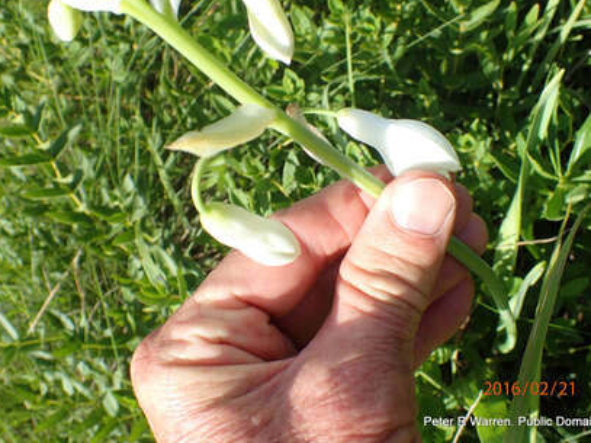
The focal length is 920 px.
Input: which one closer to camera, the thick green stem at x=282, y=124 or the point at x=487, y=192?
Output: the thick green stem at x=282, y=124
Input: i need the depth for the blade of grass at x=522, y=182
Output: 376 millimetres
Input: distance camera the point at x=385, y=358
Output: 355 millimetres
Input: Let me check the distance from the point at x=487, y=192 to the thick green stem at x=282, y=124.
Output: 147 millimetres
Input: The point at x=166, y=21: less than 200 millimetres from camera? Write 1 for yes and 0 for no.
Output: 0
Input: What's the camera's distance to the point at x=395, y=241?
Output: 376 millimetres
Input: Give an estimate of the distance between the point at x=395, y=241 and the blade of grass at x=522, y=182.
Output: 57 millimetres
